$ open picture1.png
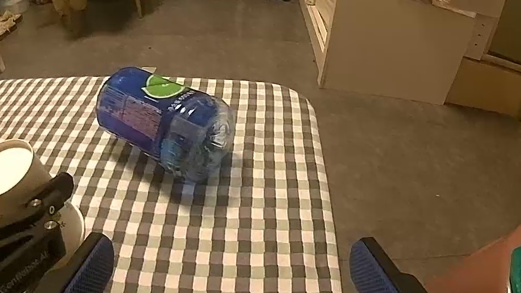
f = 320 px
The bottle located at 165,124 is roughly 0.061 meters across.
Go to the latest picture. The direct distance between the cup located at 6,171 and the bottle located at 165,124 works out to 0.118 meters.
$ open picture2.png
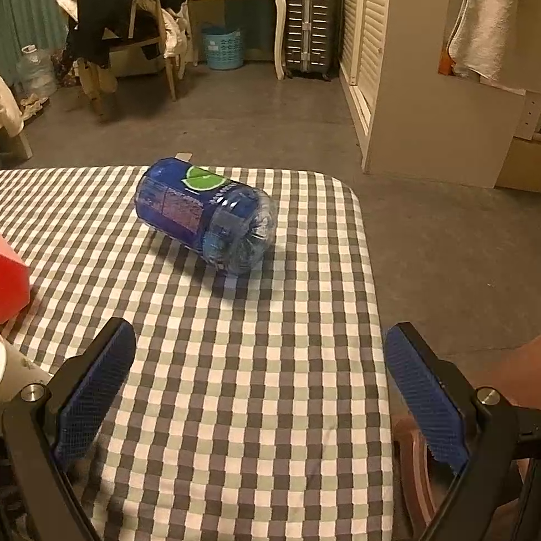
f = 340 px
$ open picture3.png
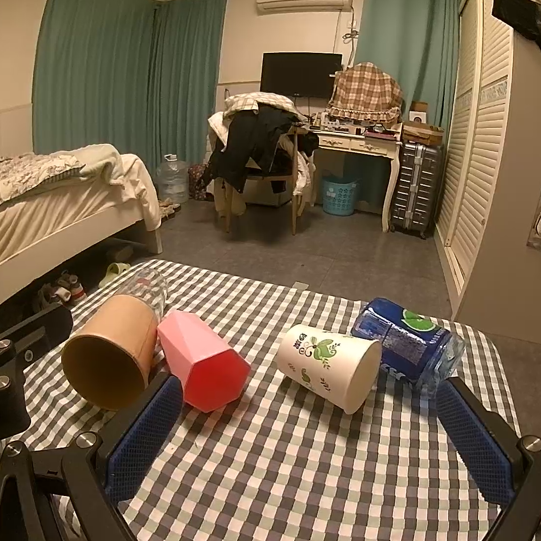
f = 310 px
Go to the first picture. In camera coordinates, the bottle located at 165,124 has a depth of 0.231 meters.
